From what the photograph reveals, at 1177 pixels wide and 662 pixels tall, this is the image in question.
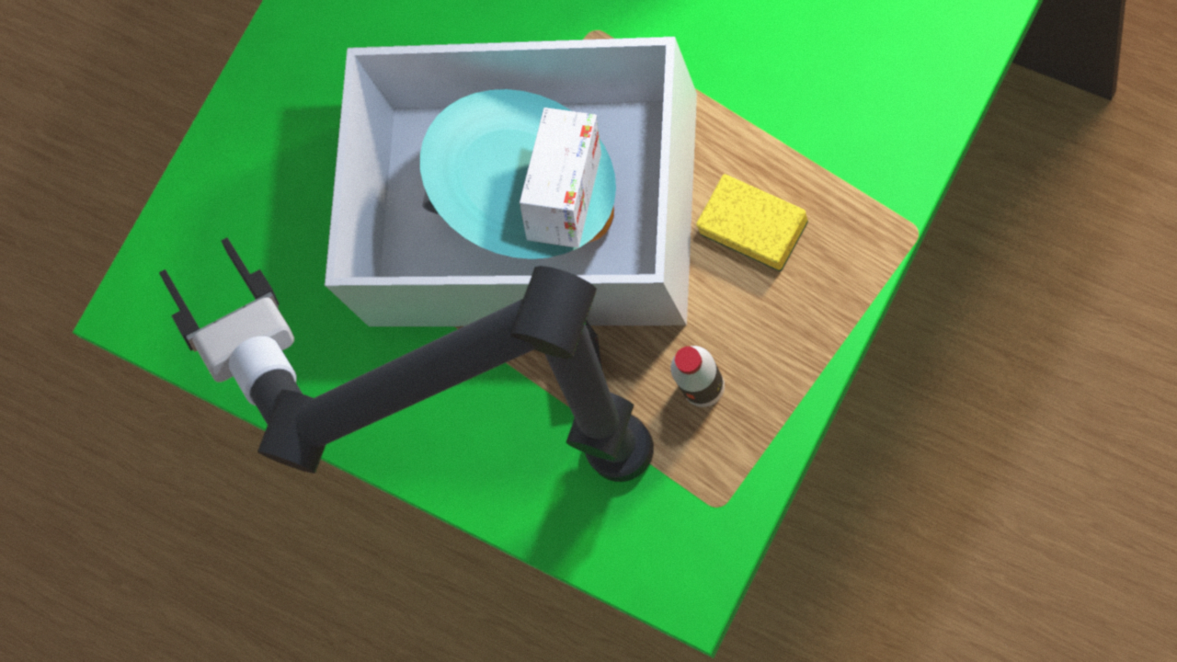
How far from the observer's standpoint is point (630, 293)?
235.0 centimetres

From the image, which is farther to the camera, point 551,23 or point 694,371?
point 551,23

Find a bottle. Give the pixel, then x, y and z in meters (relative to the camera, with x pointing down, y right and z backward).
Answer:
(697, 376), at (0.052, 0.124, -2.335)

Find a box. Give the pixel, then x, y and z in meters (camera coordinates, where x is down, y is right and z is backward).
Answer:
(561, 177), at (-0.174, -0.031, -2.320)

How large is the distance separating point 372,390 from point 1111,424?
167.5cm

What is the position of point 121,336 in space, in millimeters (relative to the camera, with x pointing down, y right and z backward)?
(6, -596, -2611)

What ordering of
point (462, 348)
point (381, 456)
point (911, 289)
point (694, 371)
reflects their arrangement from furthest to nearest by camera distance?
point (911, 289) → point (381, 456) → point (694, 371) → point (462, 348)

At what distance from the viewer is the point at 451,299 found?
7.911ft

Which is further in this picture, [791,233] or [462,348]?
[791,233]

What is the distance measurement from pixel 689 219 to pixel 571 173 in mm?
218

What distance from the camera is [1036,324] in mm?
3311

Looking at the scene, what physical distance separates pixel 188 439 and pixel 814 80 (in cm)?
150.6

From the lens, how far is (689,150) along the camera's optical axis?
2484mm

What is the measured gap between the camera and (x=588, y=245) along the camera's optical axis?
8.244ft

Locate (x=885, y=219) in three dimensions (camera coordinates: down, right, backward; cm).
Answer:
(-13.4, 35.6, -244.8)

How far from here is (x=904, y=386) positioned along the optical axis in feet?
10.912

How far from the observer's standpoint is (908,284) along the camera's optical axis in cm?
337.3

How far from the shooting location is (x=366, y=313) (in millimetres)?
2491

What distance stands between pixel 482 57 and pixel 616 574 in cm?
63.5
